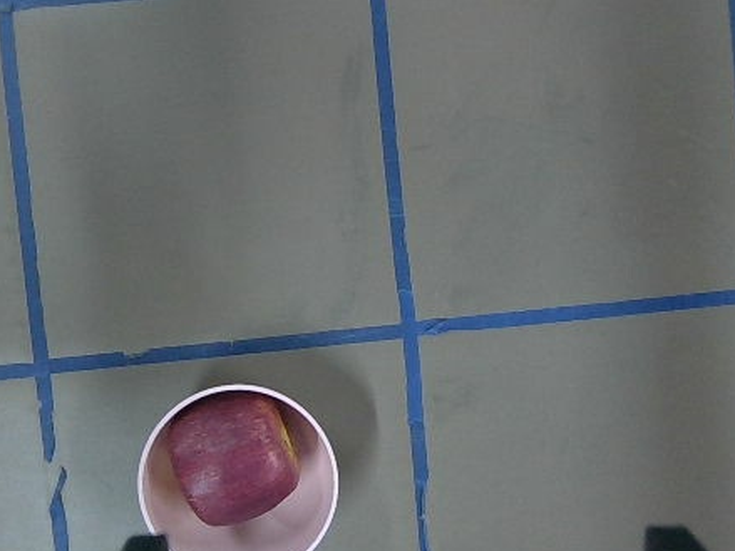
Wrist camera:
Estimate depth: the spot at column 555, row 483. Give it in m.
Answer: 0.526 m or so.
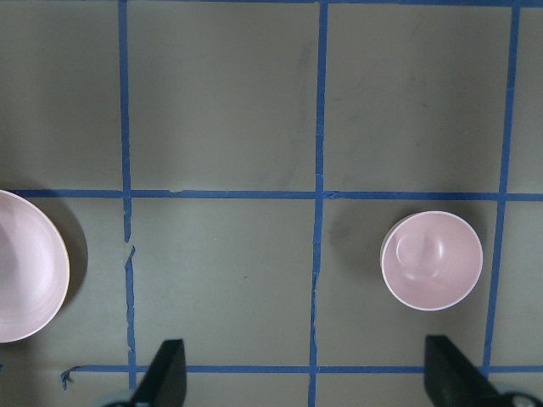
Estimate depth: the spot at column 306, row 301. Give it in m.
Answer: 0.518 m or so.
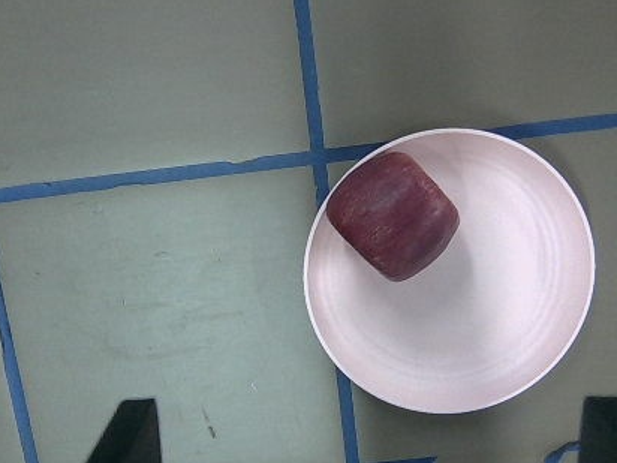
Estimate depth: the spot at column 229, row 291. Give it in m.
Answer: 0.502 m or so.
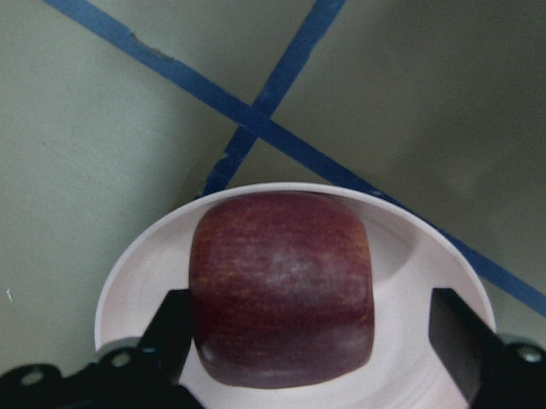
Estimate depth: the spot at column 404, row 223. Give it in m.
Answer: 0.174 m or so.
